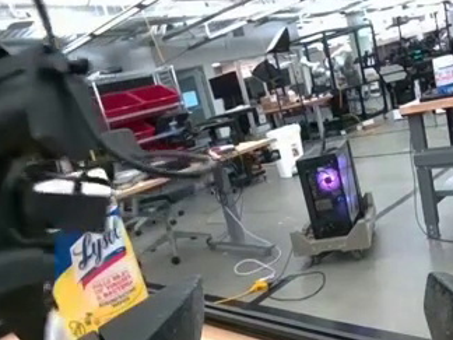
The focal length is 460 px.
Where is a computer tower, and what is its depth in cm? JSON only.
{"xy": [327, 174], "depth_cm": 250.8}
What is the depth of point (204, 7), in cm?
478.9
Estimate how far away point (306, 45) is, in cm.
472.8
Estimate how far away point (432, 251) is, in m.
2.463
